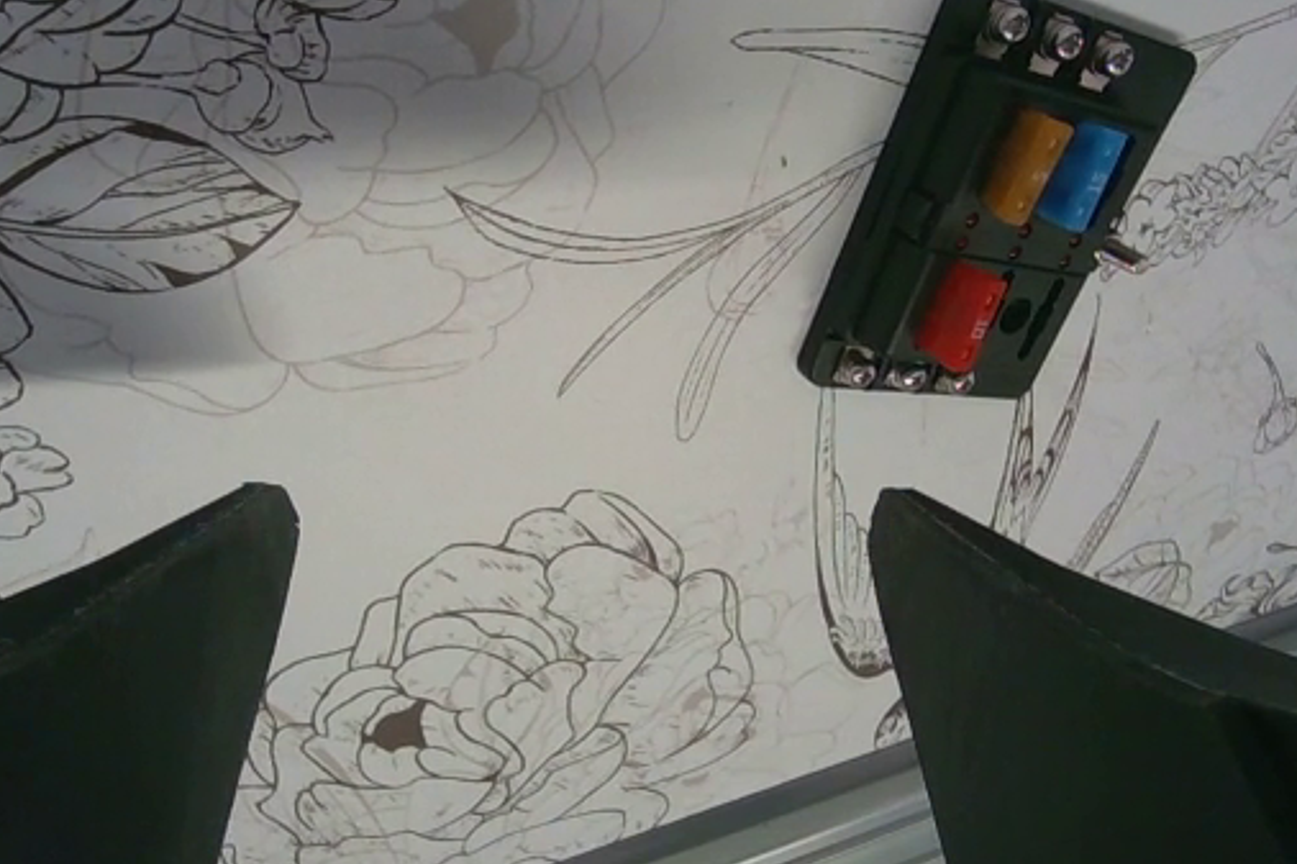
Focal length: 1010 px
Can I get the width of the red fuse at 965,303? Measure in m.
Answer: 0.012 m
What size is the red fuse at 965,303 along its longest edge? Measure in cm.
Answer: 1.9 cm
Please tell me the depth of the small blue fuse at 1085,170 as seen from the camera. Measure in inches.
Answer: 7.2 in
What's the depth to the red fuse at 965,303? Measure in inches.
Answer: 7.4 in
